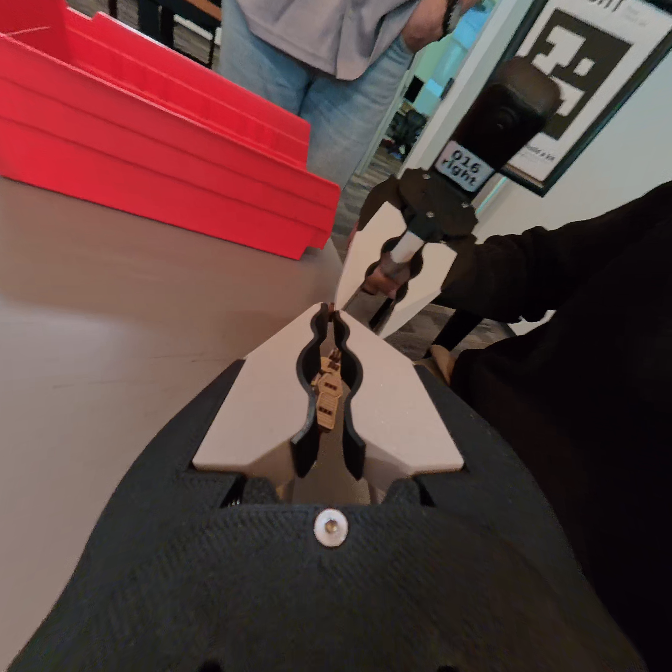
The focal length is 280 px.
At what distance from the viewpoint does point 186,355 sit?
0.669ft

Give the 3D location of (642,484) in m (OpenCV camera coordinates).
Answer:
(0.235, 0.114, 0.216)

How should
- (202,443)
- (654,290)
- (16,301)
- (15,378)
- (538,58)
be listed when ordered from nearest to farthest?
(202,443), (15,378), (16,301), (654,290), (538,58)

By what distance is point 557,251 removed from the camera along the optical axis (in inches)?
14.87

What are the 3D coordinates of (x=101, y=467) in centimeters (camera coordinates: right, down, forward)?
(-11.9, 6.7, 14.3)

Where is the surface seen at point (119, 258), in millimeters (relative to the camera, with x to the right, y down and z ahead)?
(-179, -64, 233)

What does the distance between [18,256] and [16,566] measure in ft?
0.633

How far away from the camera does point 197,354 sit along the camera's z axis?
0.208 m

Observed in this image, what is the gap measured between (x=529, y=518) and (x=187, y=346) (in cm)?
21.5

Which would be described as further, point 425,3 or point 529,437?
point 425,3

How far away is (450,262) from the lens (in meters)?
0.213

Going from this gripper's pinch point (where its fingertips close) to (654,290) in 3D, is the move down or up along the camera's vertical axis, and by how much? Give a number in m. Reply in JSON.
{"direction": "up", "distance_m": 0.026}

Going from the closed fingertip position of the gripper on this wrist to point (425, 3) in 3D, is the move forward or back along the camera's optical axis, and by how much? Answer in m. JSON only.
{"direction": "forward", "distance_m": 0.323}

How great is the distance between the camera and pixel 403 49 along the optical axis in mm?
533

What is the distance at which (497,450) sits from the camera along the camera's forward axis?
0.068 m

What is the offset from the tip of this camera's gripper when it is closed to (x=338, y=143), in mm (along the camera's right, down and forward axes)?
(6, -410, 469)

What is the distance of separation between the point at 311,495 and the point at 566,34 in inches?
33.65

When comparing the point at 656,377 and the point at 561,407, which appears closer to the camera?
the point at 656,377

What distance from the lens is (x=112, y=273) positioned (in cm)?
22.1

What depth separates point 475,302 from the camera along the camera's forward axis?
0.407 meters

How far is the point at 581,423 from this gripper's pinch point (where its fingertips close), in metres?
0.272

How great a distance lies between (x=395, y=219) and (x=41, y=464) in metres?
0.249

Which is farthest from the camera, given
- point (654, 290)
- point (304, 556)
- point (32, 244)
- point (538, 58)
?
point (538, 58)

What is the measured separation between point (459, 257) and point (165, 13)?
2.644 metres

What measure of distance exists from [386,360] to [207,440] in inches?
2.30

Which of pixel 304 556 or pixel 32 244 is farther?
pixel 32 244

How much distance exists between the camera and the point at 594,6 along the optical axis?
1.603ft
